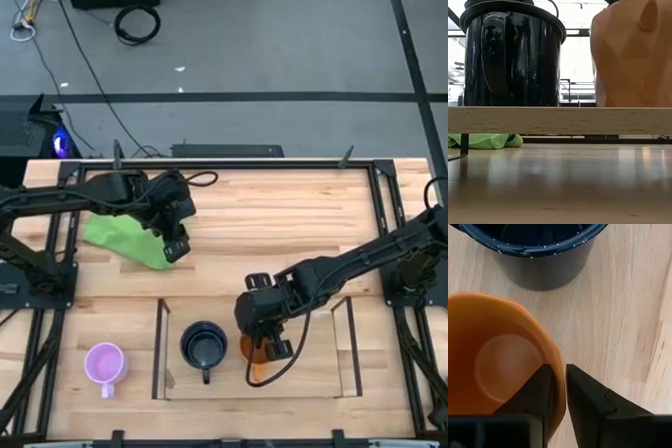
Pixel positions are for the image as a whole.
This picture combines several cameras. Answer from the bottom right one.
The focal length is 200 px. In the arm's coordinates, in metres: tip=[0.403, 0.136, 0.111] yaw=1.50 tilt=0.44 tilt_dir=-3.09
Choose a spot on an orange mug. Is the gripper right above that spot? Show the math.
Orange mug: pixel (462, 367)
Spot straight below the gripper: (561, 371)
Offset right in the picture ≈ -0.068 m
Offset up in the picture ≈ -0.001 m
Picture right, in the arm's axes = (cos(yaw), sin(yaw)) = (cos(1.50), sin(1.50)) = (0.071, 0.997)
Picture up, in the arm's axes = (-sin(yaw), cos(yaw)) = (-0.997, 0.071)
Move = offset right * picture right + offset up * picture up = -0.068 * (0.071, 0.997) + (-0.001) * (-0.997, 0.071) = (-0.004, -0.068) m
Goal = tip + move = (0.403, 0.136) + (-0.004, -0.068) = (0.399, 0.068) m
Length of the move = sqrt((-0.004)^2 + (-0.068)^2) = 0.068 m
Lined up (within 0.02 m)? 0.068 >= 0.02, so no
